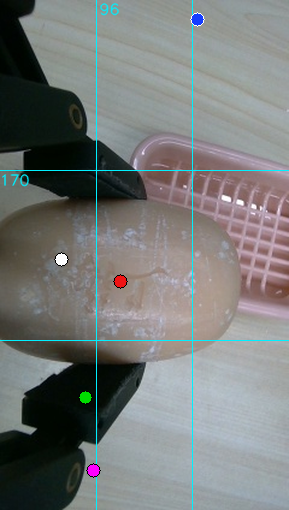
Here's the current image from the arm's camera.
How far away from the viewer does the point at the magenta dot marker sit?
16.3 cm
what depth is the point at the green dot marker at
7.2 cm
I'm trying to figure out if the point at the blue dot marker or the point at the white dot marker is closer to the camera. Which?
The point at the white dot marker
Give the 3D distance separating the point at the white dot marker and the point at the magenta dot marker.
16.2 cm
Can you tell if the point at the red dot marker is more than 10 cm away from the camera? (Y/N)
N
